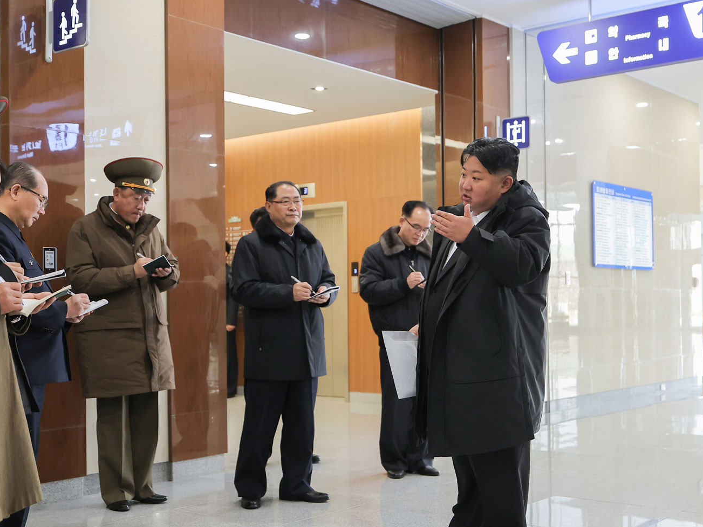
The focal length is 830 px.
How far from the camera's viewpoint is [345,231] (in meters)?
9.55

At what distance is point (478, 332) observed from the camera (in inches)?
119

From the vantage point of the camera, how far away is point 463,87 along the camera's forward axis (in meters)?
7.82

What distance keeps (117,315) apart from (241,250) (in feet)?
2.39

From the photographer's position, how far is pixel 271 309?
4.37 meters

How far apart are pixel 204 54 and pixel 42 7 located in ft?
3.57

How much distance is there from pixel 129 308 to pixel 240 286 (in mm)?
614

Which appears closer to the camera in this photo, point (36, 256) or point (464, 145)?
point (36, 256)

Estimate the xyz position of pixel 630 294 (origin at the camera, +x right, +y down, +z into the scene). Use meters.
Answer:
(3.09, 0.35, 9.06)

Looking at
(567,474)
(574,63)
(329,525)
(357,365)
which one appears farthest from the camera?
(357,365)

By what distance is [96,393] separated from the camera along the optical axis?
14.1ft

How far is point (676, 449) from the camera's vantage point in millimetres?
5873

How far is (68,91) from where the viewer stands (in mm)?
4736

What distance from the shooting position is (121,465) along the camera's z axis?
439cm

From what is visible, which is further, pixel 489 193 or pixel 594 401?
pixel 594 401

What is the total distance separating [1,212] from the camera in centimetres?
349

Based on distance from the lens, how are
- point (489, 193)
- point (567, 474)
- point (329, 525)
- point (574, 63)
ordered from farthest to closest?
point (574, 63), point (567, 474), point (329, 525), point (489, 193)

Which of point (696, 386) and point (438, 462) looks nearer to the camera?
point (438, 462)

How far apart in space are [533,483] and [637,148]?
222 inches

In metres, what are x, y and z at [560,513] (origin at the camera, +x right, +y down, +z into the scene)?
(1.03, 1.23, 4.03)

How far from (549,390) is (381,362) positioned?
3144mm

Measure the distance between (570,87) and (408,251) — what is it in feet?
13.2

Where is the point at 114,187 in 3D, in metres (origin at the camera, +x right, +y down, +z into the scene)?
(-1.34, -0.43, 4.80)
